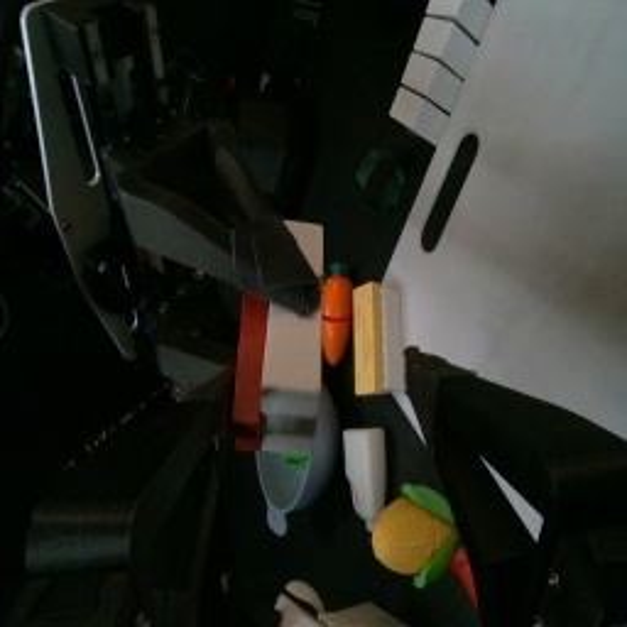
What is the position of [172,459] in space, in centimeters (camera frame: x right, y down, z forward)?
(-3.1, 2.5, 8.9)

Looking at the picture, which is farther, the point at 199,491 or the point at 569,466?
the point at 199,491

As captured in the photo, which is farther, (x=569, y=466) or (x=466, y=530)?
(x=466, y=530)

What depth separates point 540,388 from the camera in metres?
0.274

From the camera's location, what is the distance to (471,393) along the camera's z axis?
104mm

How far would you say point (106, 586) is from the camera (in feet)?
0.227

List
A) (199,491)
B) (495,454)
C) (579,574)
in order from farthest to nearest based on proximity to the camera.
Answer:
(199,491) → (495,454) → (579,574)

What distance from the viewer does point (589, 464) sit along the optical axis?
0.073 meters

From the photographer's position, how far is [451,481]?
0.375ft

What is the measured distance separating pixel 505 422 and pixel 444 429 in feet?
0.118

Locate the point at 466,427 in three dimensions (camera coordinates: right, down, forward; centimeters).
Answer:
(4.3, 2.2, 10.2)

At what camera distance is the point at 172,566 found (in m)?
0.102

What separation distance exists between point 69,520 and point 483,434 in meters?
0.092

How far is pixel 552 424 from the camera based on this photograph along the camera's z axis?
0.084 meters

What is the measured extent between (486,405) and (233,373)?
0.086m

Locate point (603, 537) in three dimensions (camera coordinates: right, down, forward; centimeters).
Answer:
(5.5, 3.1, 7.1)

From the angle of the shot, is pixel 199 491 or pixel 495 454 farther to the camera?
pixel 199 491

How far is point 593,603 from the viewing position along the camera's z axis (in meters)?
0.063

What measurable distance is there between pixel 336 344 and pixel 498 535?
1.107 ft

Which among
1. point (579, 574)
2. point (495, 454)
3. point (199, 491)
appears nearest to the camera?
point (579, 574)

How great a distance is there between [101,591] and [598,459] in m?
0.095

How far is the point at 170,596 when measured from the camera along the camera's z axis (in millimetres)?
99
